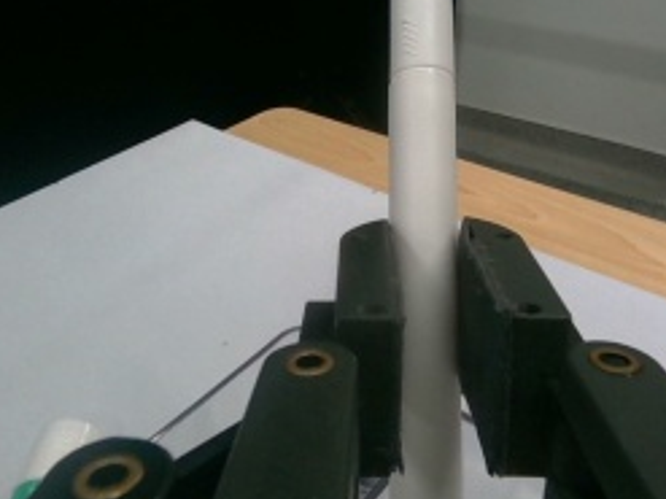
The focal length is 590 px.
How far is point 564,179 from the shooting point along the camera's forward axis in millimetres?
1528

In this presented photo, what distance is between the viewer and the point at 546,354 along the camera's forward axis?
2.64 inches

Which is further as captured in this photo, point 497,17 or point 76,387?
point 497,17

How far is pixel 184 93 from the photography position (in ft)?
2.828

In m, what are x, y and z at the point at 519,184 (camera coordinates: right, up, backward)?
(0.136, 0.047, -0.419)

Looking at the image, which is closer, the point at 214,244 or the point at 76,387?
the point at 76,387

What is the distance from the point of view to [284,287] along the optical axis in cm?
32.3

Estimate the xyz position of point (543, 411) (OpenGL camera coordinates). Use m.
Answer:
(0.025, -0.019, -0.069)

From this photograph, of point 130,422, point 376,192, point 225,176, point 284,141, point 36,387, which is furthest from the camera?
point 284,141

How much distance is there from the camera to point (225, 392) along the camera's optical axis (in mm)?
267

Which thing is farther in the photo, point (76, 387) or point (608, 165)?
point (608, 165)

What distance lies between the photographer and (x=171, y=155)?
1.503ft

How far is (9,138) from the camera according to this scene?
25.23 inches

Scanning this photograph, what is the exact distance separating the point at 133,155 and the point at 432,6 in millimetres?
404

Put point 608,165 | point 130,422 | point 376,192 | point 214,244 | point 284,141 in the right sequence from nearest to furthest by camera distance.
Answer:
point 130,422, point 214,244, point 376,192, point 284,141, point 608,165

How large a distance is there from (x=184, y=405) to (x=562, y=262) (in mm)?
206

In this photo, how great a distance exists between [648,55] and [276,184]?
4.426ft

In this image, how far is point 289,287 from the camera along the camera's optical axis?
0.322 metres

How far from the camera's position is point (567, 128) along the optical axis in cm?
163.1

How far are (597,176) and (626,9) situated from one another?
423 millimetres

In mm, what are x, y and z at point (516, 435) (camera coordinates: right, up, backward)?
(22, -23, -71)

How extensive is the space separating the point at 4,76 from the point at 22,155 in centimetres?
8.4

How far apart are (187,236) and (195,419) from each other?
0.143m
